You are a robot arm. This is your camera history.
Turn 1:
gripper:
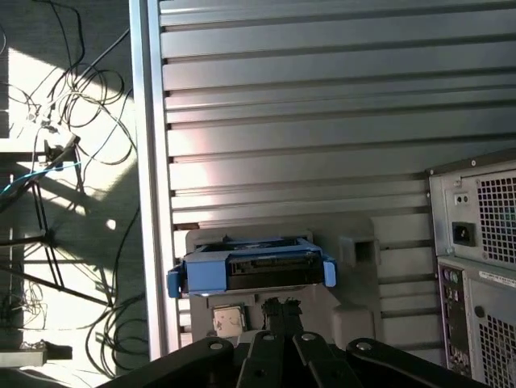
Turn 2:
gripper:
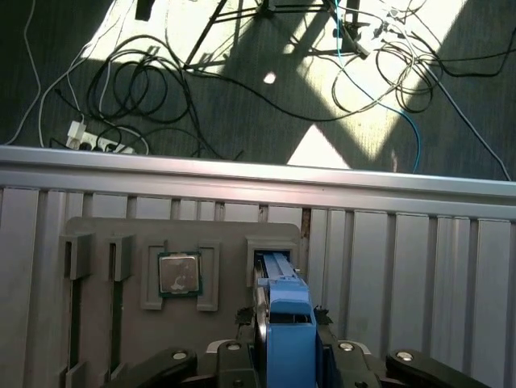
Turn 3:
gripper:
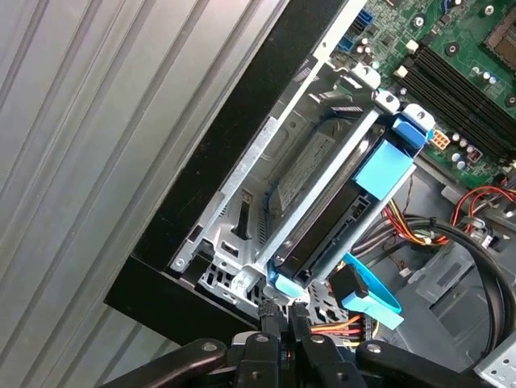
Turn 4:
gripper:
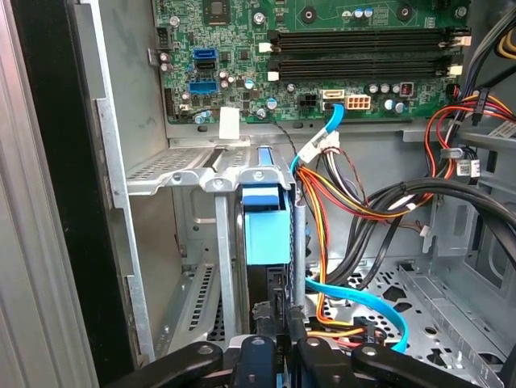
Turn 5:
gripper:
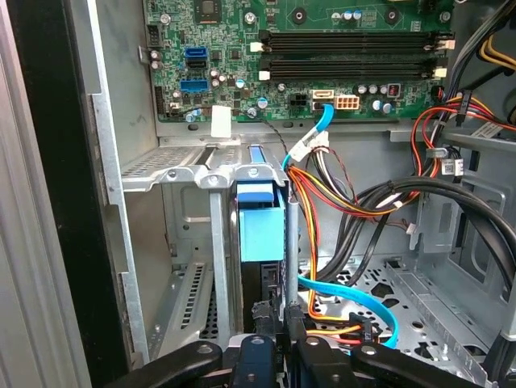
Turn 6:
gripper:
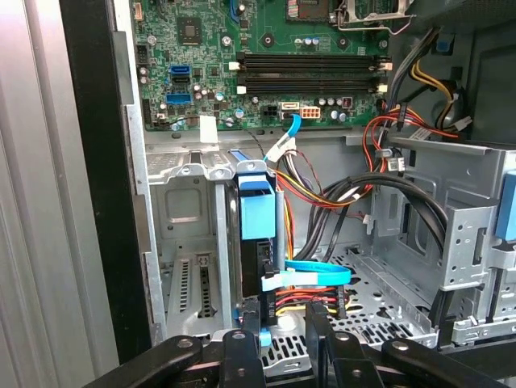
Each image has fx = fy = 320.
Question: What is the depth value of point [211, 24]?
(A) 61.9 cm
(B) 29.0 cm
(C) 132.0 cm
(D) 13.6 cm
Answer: (B) 29.0 cm

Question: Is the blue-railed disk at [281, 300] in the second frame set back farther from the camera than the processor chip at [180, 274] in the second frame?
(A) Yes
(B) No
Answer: (B) No

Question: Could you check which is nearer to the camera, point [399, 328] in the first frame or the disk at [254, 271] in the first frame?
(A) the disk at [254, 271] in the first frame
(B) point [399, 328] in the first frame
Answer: (A) the disk at [254, 271] in the first frame

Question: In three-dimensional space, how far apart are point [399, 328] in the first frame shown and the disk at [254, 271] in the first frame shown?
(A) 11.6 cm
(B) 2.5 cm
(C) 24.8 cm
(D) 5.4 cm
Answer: (C) 24.8 cm

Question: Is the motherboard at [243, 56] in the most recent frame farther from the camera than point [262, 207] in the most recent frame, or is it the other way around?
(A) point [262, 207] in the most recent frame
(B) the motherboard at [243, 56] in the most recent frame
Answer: (B) the motherboard at [243, 56] in the most recent frame

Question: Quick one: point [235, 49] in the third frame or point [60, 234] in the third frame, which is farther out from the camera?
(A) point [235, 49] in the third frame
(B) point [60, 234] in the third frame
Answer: (B) point [60, 234] in the third frame

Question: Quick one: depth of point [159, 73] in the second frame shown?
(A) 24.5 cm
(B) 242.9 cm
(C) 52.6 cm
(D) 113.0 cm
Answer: (D) 113.0 cm

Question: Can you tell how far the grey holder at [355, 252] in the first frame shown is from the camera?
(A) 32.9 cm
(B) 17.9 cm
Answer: (A) 32.9 cm

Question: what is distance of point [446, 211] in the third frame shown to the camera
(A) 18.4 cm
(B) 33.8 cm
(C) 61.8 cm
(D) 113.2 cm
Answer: (B) 33.8 cm

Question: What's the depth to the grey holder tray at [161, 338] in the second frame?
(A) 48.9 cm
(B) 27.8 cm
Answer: (B) 27.8 cm

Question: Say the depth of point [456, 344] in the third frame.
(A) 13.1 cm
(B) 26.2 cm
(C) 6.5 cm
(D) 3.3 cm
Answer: (B) 26.2 cm

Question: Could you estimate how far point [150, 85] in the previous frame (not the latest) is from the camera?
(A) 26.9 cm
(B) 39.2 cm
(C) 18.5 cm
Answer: (A) 26.9 cm

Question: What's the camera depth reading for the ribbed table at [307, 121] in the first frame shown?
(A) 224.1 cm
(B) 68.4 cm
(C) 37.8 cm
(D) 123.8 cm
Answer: (C) 37.8 cm

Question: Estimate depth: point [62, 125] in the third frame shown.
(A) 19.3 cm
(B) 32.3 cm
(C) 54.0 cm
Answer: (B) 32.3 cm

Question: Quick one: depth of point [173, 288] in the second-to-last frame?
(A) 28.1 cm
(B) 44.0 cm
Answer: (A) 28.1 cm

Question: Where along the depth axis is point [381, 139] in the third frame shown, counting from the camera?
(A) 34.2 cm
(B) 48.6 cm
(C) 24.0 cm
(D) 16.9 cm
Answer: (D) 16.9 cm

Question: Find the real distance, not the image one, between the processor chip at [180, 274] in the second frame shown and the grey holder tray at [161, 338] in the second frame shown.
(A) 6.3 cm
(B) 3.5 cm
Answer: (A) 6.3 cm

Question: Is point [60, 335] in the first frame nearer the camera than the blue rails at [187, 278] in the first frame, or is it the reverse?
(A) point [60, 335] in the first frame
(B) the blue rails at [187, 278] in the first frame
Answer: (B) the blue rails at [187, 278] in the first frame

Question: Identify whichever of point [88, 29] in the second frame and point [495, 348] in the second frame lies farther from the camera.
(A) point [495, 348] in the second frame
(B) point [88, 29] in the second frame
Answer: (B) point [88, 29] in the second frame

